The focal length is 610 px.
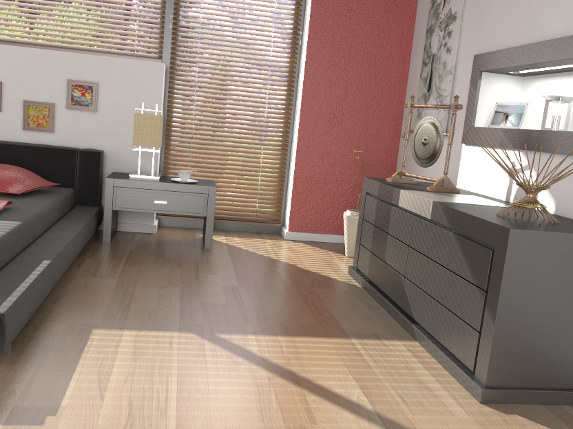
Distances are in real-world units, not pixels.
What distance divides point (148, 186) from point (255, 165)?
106 cm

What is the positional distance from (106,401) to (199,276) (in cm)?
154

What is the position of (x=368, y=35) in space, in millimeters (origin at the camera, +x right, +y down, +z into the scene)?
(608, -1324, 4534)

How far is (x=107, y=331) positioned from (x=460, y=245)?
141 centimetres

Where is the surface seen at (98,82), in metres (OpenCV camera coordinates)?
(-1.28, -0.90, 4.19)

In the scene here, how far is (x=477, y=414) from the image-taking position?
199 centimetres

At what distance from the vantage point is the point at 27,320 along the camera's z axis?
2.25 metres

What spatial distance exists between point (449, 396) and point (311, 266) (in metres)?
1.83

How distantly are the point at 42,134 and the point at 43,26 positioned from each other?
2.63 feet

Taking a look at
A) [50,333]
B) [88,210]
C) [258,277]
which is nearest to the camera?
[50,333]

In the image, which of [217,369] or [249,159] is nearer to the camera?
[217,369]

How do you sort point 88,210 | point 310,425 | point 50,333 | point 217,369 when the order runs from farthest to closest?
1. point 88,210
2. point 50,333
3. point 217,369
4. point 310,425

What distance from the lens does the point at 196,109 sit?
15.1 ft

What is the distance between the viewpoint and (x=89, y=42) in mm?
4410

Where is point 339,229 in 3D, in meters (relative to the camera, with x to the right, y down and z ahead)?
(0.41, 0.12, 4.74)

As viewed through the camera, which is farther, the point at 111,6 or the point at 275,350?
the point at 111,6

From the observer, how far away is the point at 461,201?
2.74 metres

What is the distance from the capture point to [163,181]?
3958 mm

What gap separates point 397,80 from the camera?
4.62m

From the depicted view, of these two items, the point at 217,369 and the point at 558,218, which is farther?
the point at 558,218

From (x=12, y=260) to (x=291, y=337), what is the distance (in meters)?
1.22

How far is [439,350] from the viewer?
2.41 meters

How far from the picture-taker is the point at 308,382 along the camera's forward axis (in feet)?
6.89
